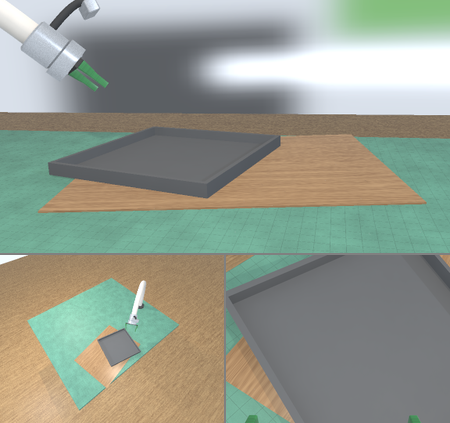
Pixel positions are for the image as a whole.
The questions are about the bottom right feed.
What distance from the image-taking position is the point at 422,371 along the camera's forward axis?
28.0 cm

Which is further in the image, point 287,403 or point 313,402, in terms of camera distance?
point 313,402

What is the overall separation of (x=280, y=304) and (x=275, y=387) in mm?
106

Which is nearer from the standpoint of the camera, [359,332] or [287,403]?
[287,403]

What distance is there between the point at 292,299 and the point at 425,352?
0.188 metres

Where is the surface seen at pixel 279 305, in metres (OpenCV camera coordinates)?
(-0.074, -0.042, 0.275)

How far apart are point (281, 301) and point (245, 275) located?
6.0 cm

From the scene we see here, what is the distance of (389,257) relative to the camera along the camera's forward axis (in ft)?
1.097

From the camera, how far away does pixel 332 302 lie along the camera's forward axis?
0.952ft

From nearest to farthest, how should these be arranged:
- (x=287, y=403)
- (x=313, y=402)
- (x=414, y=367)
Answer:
(x=287, y=403), (x=313, y=402), (x=414, y=367)

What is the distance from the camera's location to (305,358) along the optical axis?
0.258 m

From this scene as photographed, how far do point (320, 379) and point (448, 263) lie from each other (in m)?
0.285

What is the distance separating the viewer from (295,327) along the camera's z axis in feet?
0.883

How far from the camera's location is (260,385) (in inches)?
9.55

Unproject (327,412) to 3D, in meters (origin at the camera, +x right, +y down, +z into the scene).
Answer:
(-0.012, 0.081, 0.243)

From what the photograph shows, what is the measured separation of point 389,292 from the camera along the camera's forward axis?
0.312m

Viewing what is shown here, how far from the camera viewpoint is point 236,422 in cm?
22.9
